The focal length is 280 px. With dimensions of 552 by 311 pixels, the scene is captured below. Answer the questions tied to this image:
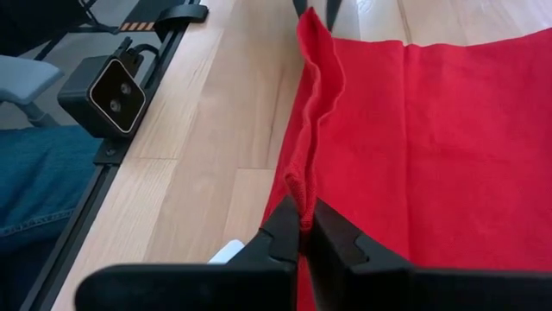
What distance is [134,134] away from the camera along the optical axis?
0.744ft

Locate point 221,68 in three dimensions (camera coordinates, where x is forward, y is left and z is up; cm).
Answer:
(26.2, 5.2, 8.3)

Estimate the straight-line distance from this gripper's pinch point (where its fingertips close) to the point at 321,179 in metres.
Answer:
0.066

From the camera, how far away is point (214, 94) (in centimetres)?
24.3

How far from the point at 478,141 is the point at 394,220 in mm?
85

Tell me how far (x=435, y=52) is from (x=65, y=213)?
54.8 cm

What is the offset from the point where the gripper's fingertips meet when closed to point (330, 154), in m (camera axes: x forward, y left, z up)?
(0.074, -0.025, 0.020)

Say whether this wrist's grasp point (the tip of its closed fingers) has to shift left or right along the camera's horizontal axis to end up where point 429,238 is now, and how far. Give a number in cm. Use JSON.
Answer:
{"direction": "right", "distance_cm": 7.3}

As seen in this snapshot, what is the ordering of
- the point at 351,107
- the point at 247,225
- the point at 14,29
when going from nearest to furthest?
the point at 247,225
the point at 351,107
the point at 14,29

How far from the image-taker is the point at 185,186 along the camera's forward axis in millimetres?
195

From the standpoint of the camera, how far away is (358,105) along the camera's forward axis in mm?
208

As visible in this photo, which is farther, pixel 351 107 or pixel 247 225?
pixel 351 107

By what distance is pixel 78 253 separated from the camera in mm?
176

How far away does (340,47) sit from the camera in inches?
9.77

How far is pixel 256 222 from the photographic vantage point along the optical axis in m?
0.175

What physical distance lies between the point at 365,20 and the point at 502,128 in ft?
0.540

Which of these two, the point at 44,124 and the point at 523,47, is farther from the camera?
the point at 44,124

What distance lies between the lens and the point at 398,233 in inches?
6.08

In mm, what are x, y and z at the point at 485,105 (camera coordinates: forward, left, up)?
(199, -150, 37)

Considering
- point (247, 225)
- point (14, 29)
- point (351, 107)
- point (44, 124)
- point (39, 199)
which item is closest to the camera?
point (247, 225)

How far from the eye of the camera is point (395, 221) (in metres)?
0.158

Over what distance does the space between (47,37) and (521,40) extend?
224.8 cm

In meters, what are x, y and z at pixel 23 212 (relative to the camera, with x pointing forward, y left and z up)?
(0.436, 0.399, -0.088)

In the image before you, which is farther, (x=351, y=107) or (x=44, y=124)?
(x=44, y=124)

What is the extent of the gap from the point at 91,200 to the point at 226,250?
10.9 centimetres

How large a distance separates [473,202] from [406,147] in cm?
5.0

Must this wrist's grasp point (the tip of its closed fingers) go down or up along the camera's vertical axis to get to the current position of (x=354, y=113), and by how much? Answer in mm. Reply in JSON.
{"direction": "up", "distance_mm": 50}
